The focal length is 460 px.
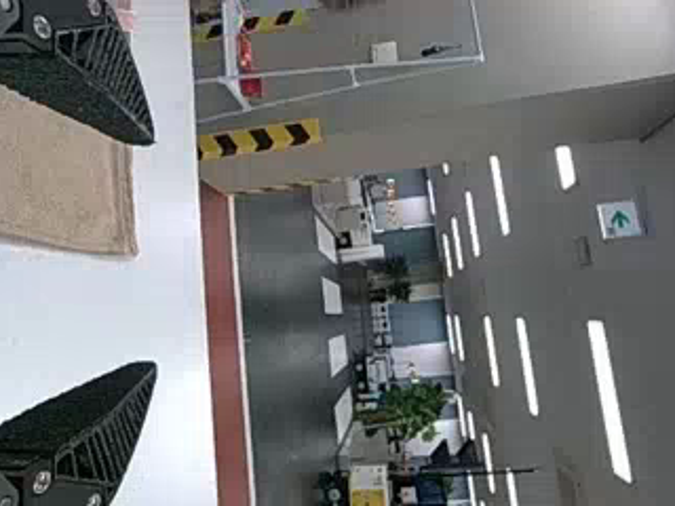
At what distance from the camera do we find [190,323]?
608 millimetres

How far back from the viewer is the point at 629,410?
3416 mm

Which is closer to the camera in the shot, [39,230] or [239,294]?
[39,230]

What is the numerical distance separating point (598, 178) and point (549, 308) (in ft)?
6.33

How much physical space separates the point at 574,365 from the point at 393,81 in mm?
3594

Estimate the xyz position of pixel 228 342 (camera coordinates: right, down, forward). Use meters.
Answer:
(-0.706, 0.581, 2.966)

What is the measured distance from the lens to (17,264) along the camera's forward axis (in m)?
0.34

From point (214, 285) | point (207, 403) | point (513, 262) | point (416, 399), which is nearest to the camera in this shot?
point (207, 403)

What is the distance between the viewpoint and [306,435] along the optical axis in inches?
186.43

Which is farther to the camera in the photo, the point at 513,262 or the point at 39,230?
the point at 513,262

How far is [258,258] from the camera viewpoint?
381.6cm

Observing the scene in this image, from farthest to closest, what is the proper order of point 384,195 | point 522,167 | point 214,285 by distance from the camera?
point 384,195 → point 522,167 → point 214,285

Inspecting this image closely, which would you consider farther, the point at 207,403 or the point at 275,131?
the point at 275,131

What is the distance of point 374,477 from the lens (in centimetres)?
524.3

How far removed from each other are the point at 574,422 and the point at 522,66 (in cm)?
387.9

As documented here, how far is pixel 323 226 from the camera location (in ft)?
24.96

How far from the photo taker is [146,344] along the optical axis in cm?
49.8

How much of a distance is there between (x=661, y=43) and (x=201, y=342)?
2.45 meters

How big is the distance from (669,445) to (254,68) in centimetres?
339.3

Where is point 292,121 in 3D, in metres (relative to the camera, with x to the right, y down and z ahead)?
(-0.228, -0.659, 2.283)

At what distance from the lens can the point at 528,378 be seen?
598.3 cm

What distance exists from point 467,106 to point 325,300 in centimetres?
510.2

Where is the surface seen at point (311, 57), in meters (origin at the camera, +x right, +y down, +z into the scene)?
(-0.136, -0.993, 2.319)
